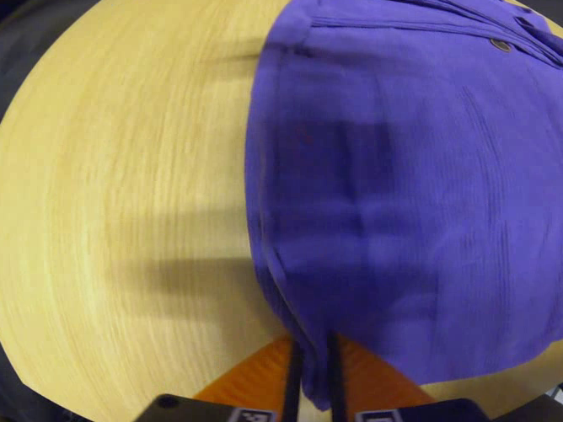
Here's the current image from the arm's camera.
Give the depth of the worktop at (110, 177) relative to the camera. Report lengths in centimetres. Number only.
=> 16
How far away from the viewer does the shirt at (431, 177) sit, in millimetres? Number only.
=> 135
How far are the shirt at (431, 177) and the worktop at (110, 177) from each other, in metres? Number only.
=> 0.21
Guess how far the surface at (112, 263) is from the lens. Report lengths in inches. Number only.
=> 6
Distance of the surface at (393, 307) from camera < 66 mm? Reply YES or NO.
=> NO.
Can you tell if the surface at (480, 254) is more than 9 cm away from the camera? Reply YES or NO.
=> YES.
